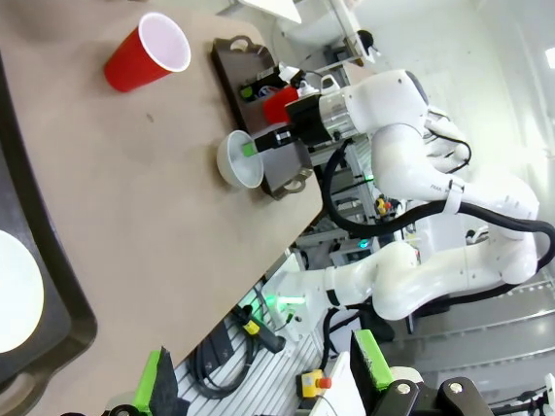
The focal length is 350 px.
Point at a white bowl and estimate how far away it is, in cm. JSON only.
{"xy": [242, 171], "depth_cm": 70.6}
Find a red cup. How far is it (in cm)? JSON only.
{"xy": [139, 56], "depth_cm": 43.7}
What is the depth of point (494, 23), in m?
2.67
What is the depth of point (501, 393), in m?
2.17
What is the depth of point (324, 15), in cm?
307.9
